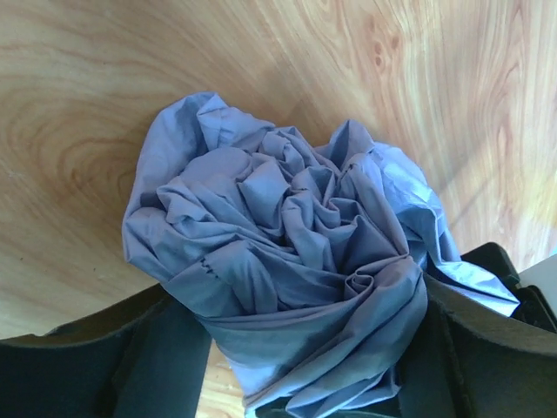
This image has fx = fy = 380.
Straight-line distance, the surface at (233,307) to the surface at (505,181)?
32.2 cm
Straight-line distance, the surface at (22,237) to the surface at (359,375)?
9.8 cm
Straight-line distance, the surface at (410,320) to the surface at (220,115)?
7.7 cm
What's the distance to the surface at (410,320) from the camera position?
9.2 cm
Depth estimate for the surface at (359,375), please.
9.8 cm
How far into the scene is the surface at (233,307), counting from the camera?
9.6 cm
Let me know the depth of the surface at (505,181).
32.8 cm
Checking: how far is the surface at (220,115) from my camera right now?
11.1 cm
